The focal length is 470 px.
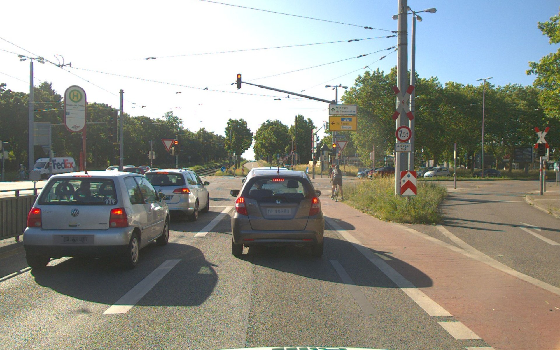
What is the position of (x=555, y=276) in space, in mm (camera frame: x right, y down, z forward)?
(4079, 1503, 7082)

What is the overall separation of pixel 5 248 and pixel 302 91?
63.4 feet

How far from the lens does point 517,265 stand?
7923 millimetres

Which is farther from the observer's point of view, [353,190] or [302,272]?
[353,190]

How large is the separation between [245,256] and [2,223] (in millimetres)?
4467

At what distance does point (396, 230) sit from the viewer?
12289 millimetres

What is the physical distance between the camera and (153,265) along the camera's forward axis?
750 centimetres

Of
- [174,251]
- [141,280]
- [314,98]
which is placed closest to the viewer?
[141,280]

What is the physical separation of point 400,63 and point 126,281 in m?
13.7

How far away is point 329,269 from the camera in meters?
7.36

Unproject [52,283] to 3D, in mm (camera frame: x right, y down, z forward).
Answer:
(-3099, 1413, 6300)

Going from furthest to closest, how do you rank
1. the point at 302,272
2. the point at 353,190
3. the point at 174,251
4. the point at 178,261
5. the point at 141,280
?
the point at 353,190, the point at 174,251, the point at 178,261, the point at 302,272, the point at 141,280

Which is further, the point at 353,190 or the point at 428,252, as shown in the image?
the point at 353,190

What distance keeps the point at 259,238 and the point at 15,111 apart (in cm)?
6681

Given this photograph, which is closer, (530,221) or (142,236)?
(142,236)

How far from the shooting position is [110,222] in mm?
6736

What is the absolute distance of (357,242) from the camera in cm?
1014

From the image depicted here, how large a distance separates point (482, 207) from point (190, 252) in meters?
15.6

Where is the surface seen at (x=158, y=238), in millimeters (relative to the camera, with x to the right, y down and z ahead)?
(-2380, 1184, 8876)

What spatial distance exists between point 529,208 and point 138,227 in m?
17.9

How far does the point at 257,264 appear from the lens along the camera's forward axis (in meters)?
7.62

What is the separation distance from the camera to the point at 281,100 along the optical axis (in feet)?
95.3

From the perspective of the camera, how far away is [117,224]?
691cm
